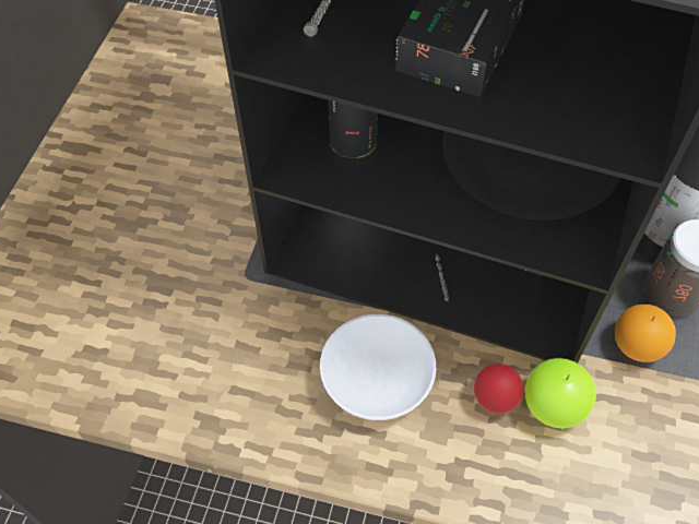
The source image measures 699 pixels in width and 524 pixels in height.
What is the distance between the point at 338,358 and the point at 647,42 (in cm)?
47.7

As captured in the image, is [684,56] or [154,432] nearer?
[684,56]

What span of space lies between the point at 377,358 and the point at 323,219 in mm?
214

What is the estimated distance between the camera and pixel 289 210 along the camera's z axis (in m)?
1.053

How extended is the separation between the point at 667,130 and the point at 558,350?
34.8cm

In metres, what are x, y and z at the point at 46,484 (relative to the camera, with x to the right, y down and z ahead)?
(-0.520, 0.382, 1.410)

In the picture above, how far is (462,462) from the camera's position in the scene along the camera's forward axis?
0.907 metres

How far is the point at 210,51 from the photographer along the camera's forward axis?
4.158 ft

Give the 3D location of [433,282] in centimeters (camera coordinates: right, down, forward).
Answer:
(10.5, 2.5, 102.8)

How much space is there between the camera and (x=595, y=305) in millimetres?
893

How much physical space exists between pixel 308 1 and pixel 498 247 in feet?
1.027

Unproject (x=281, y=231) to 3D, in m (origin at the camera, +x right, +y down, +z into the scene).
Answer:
(-0.087, -0.038, 1.044)

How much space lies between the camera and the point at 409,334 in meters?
0.965

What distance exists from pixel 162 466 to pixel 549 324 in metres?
1.145

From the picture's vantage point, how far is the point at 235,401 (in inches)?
37.39

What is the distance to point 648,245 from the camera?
102.9 centimetres

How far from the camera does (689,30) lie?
30.50 inches

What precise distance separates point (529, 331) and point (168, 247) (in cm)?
47.2

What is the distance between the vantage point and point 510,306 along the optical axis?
1008mm
